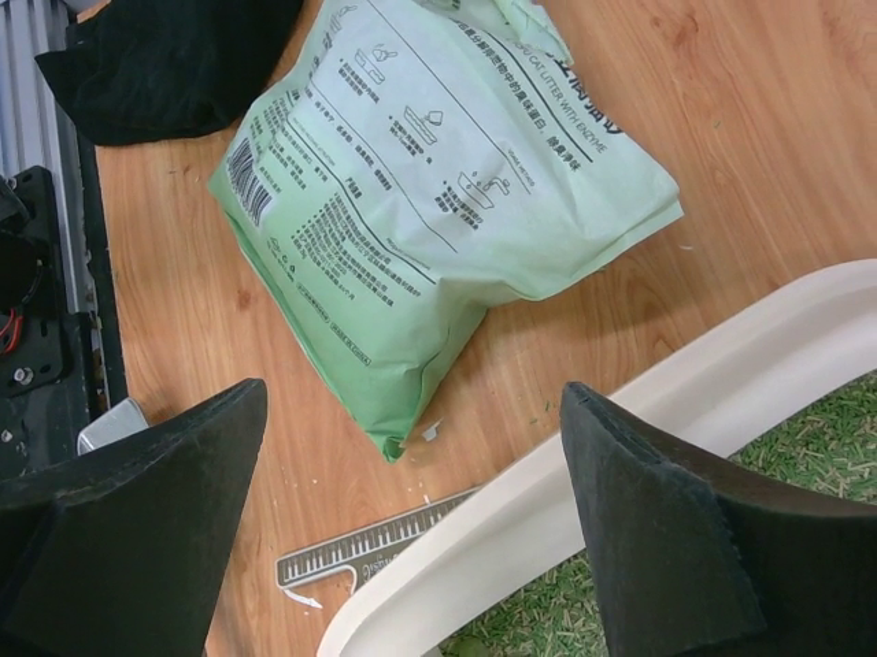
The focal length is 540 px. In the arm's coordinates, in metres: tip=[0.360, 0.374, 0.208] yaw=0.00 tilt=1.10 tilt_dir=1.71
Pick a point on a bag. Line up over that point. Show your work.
Bag: at (430, 174)
Spot straight below the gripper: (501, 422)
Error right in the picture ≈ -0.019 m
Error up in the picture ≈ 0.116 m
Picture right, in the arm's axes = (cos(yaw), sin(yaw)) = (cos(0.00), sin(0.00)) = (1.000, 0.000)
Picture up, in the arm's axes = (-sin(yaw), cos(yaw)) = (0.000, 1.000)
Move = error right × picture right + error up × picture up = -0.019 × (1.000, 0.000) + 0.116 × (0.000, 1.000) = (-0.019, 0.116) m
New position = tip + move = (0.360, 0.374) + (-0.019, 0.116) = (0.341, 0.490) m
Distance to move = √((-0.019)² + 0.116²) = 0.118 m
Lined up already (within 0.02 m)? 0.118 ≥ 0.02, so no
